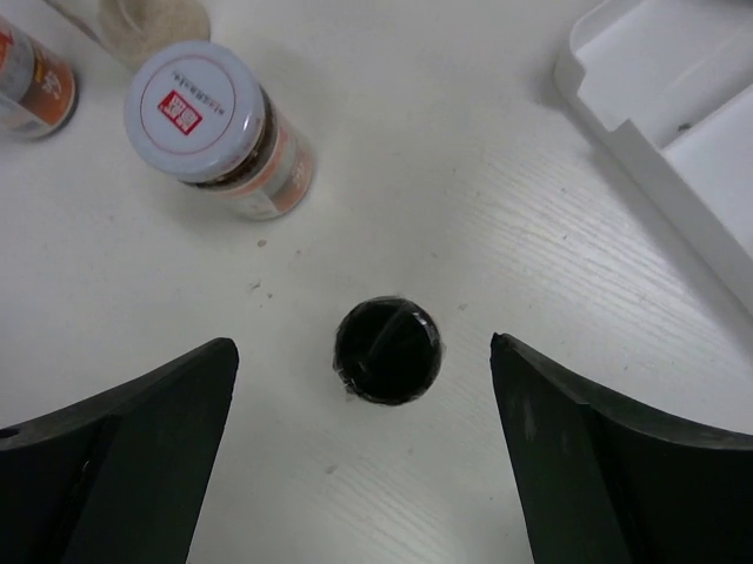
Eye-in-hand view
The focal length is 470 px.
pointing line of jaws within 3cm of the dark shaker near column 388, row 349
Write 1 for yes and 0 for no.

1

